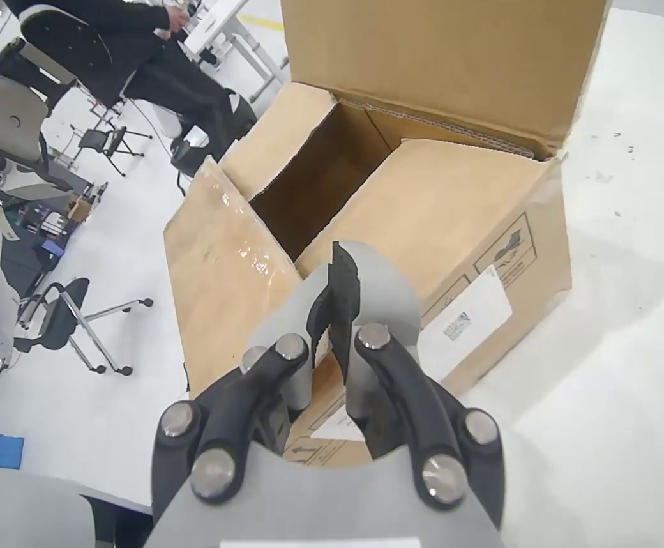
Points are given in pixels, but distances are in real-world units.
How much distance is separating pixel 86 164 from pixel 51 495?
6674 mm

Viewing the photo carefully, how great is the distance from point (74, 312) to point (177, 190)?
4.578 ft

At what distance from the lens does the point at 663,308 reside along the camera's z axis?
0.192 metres

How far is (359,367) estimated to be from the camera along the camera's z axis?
84 millimetres

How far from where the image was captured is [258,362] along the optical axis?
8.6 cm

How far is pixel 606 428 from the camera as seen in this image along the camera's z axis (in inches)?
7.48

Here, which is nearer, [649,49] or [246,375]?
[246,375]

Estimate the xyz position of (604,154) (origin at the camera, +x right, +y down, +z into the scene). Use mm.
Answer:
(242, -105, 251)

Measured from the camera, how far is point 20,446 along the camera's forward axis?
2554 mm

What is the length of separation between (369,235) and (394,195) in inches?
1.18

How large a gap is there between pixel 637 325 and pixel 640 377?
36 millimetres

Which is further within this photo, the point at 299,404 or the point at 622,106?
the point at 622,106

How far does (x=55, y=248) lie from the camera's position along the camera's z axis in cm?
445.3

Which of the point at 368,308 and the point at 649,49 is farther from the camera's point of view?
the point at 649,49

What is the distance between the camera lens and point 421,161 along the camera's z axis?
18.6 centimetres

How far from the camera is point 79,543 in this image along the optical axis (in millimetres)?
418

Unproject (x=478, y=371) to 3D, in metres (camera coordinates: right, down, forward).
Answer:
(0.113, 0.076, 0.235)

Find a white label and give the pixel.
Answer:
[470, 315]
